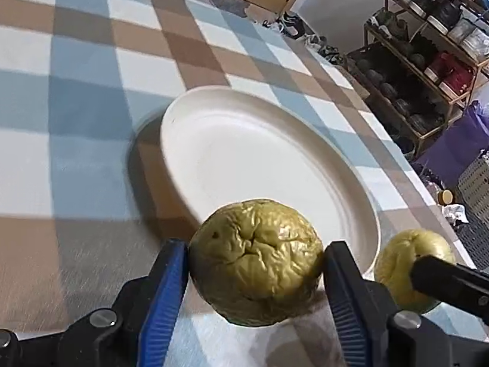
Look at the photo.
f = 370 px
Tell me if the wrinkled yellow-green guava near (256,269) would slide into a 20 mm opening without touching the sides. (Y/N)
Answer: N.
